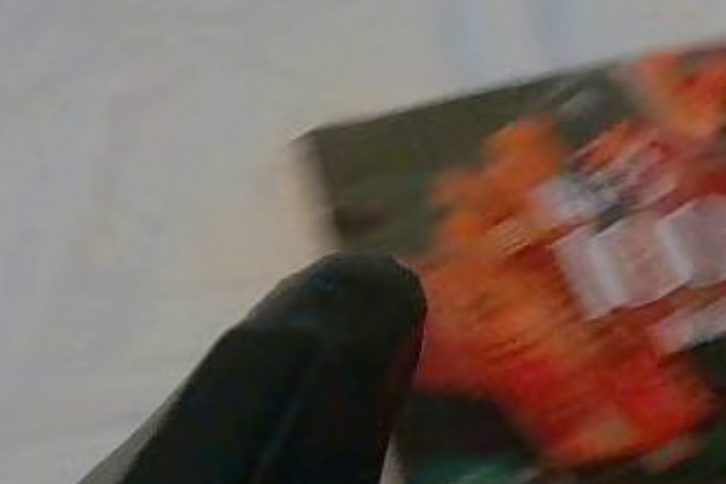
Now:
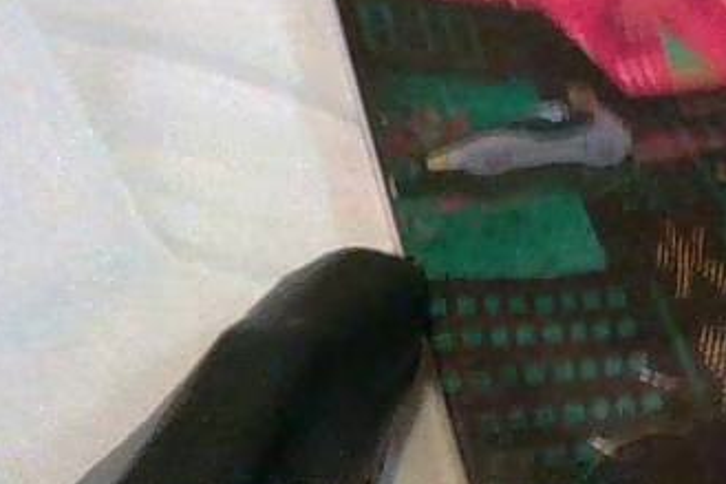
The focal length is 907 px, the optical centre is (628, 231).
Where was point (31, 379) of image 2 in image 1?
out of view
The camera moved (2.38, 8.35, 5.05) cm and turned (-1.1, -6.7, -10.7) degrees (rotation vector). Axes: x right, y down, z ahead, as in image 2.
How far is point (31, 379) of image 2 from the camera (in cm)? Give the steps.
Match in image 1: out of view, so can't triangulate
Estimated depth ≈ 9.8 cm
